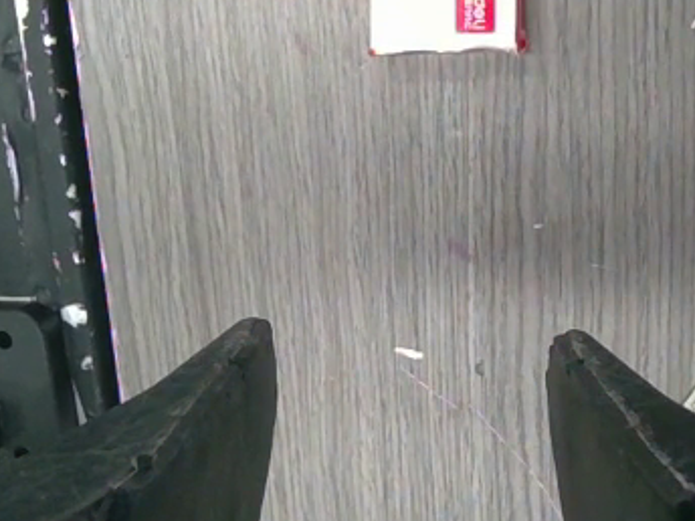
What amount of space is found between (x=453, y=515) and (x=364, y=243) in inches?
3.56

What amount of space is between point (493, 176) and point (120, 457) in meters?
0.17

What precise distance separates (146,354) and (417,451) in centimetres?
9.0

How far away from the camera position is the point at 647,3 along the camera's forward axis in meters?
0.21

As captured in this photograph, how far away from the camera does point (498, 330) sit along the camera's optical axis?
0.819 ft

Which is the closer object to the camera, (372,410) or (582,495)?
(582,495)

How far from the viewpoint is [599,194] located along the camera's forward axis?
231 mm

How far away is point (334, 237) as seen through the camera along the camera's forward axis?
0.837 ft

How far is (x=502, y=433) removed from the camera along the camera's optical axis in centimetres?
25.8

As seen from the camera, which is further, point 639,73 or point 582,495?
point 639,73

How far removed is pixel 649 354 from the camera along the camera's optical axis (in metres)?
0.24

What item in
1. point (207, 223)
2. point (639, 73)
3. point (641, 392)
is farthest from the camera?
point (207, 223)

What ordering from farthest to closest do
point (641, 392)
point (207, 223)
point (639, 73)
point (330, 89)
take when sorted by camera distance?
1. point (207, 223)
2. point (330, 89)
3. point (639, 73)
4. point (641, 392)

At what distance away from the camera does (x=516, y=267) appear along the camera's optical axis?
243mm

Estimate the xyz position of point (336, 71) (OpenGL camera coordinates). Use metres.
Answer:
(-0.002, 0.052, -0.241)

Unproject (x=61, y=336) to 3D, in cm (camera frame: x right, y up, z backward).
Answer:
(-9.0, -2.4, -28.7)

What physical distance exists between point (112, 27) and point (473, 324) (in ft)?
0.44

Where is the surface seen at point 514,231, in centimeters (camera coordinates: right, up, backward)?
(4.7, 0.8, -24.0)

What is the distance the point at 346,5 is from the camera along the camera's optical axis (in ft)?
0.77

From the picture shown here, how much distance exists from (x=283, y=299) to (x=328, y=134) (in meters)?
0.05

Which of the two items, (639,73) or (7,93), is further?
(7,93)

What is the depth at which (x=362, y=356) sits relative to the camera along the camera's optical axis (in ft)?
0.86
